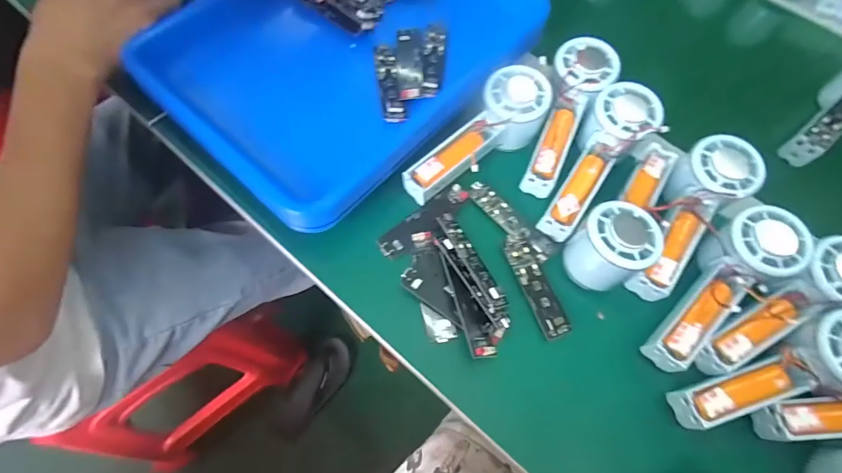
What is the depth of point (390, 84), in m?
0.385
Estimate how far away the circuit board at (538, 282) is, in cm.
35.3
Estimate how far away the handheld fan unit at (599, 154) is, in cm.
37.8
